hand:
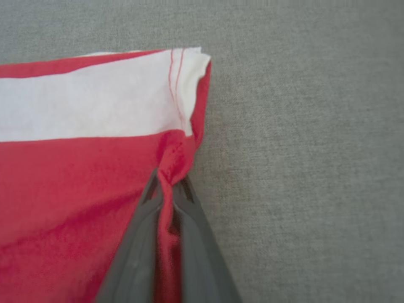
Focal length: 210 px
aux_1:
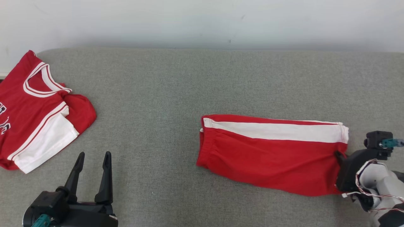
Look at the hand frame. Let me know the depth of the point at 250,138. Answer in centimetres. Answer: 11.1
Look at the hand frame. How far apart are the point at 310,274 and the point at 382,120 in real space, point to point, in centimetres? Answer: 8.6
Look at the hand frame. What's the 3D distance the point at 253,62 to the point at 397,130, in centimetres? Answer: 8.2
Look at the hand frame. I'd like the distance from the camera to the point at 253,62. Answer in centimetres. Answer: 12.8
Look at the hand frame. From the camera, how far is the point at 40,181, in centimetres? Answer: 9.7
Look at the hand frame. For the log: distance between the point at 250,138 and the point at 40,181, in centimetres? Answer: 11.2
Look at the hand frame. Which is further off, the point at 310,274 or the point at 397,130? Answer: point at 397,130
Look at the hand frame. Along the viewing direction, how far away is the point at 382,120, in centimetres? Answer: 11.6
